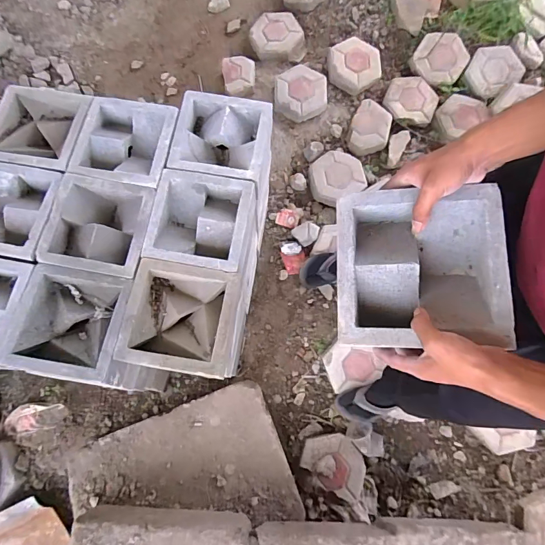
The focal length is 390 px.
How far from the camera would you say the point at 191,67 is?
156.0 centimetres

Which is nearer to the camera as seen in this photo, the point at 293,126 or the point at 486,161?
the point at 486,161

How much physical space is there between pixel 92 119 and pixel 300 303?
0.847 meters

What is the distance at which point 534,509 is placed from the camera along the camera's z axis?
3.864 feet

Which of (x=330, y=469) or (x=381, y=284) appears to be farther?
(x=330, y=469)

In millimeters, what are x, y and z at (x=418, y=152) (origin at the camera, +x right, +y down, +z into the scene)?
(565, -464, 1496)

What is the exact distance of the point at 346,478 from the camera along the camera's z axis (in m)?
1.198

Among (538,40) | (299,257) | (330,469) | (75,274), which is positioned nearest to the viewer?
(75,274)

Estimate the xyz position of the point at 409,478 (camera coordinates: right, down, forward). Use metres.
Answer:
(0.421, 0.635, 1.213)

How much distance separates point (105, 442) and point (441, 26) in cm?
191.7

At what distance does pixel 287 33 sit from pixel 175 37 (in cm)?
46.6

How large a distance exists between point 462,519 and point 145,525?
2.927 feet

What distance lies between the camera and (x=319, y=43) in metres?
1.576

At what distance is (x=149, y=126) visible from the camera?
0.859 metres

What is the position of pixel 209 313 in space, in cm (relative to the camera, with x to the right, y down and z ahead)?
(-12.7, 8.1, 77.7)

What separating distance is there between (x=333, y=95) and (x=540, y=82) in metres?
0.802

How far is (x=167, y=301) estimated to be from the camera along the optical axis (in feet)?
2.521

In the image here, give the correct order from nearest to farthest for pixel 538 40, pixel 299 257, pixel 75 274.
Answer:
pixel 75 274 → pixel 299 257 → pixel 538 40

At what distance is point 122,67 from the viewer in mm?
1557

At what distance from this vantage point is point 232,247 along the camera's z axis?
77.1cm

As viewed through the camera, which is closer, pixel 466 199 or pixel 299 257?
pixel 466 199

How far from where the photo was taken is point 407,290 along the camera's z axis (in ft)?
1.643

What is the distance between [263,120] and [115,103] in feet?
1.104
